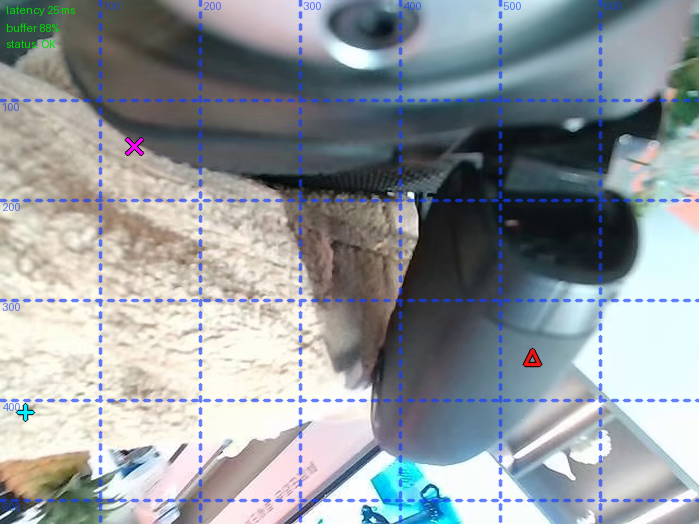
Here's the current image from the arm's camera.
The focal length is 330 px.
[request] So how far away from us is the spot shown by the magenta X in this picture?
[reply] Roughly 71 millimeters from the viewpoint.
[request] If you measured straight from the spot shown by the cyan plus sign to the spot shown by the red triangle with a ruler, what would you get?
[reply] 110 millimeters or so.
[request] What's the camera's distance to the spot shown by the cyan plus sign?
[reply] Maybe 74 millimeters.
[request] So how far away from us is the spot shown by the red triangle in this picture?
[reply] Roughly 59 millimeters.
